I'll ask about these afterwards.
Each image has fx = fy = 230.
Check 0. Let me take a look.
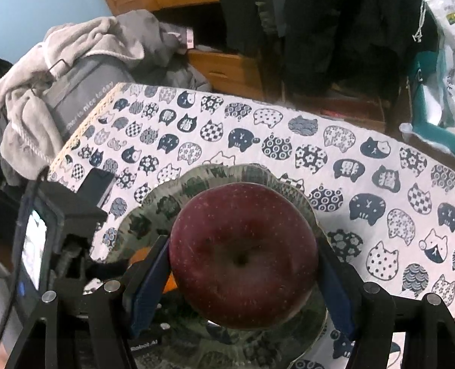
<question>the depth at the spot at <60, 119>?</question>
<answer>~42.6 cm.</answer>
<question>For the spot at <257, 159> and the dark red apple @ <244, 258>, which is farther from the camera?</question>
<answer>The spot at <257, 159>.</answer>
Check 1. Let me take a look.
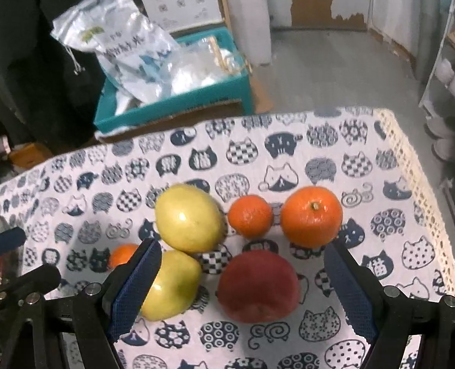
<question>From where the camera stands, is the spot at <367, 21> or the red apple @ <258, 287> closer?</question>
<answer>The red apple @ <258, 287>.</answer>
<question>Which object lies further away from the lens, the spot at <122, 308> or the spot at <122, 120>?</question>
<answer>The spot at <122, 120>.</answer>
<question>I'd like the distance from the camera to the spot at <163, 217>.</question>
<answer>~22.9 cm.</answer>
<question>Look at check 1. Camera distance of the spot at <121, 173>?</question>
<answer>~32.8 cm.</answer>
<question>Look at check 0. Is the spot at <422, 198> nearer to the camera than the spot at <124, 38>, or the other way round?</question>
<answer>The spot at <422, 198>.</answer>
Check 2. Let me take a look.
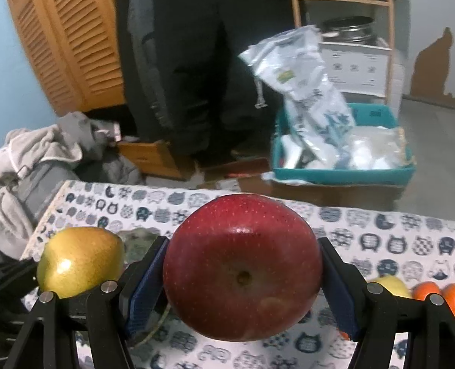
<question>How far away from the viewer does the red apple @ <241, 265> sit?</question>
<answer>~8.0 cm.</answer>
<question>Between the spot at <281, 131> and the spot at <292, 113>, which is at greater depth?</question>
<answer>The spot at <281, 131>.</answer>
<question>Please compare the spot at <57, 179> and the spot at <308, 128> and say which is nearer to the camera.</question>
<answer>The spot at <308, 128>.</answer>
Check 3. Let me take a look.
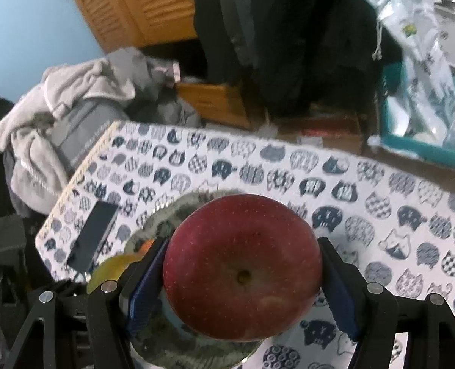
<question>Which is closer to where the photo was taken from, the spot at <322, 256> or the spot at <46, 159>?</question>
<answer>The spot at <322, 256>.</answer>
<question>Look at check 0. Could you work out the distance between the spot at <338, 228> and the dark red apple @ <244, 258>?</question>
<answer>~17.2 cm.</answer>
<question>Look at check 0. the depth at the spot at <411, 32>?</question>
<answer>~26.7 cm.</answer>
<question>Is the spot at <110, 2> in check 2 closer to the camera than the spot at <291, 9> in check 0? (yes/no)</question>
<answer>No.</answer>
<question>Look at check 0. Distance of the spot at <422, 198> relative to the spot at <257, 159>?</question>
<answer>~21.8 cm.</answer>
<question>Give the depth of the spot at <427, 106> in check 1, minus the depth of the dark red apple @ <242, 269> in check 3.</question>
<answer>64.0 cm.</answer>
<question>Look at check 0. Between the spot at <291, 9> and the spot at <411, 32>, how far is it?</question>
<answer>~24.2 cm.</answer>
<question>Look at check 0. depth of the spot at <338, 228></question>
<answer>~21.8 cm.</answer>
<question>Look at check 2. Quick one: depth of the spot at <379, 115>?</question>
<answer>~57.5 cm.</answer>
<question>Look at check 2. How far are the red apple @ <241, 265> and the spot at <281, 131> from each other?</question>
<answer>~58.4 cm.</answer>
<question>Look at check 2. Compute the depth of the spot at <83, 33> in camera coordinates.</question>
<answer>~59.3 cm.</answer>
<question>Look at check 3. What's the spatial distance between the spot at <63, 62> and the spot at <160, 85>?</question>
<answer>~56.6 cm.</answer>
